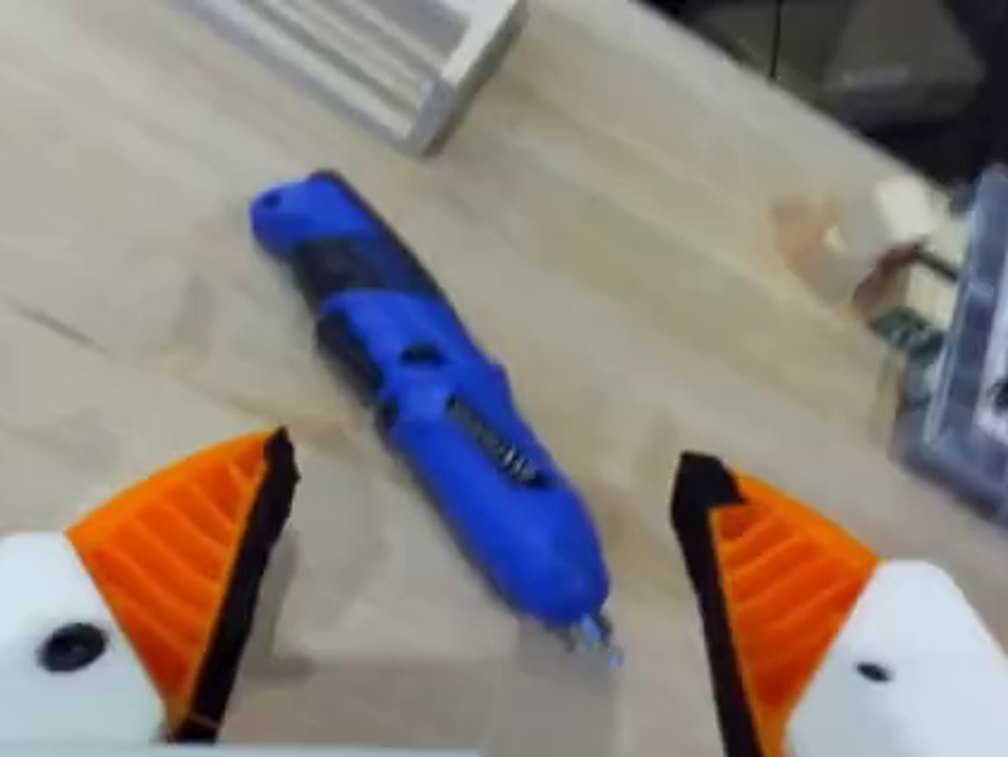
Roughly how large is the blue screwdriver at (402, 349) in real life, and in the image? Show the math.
Physical size ≈ 21.7 cm
Edge pixels: (283, 183), (609, 639)
Apparent size = √((609 - 283)² + (639 - 183)²) = 561 px
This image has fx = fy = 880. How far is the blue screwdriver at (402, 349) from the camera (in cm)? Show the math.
Distance from the camera = focal length × physical size / apparent size = 880 × 21.7 / 561 = 34.0 cm
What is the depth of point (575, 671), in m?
0.35
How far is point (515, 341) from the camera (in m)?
0.39
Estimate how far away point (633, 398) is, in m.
0.40
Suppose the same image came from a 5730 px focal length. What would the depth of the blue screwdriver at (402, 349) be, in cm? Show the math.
Distance from the camera = focal length × physical size / apparent size = 5730 × 21.7 / 561 = 221.6 cm
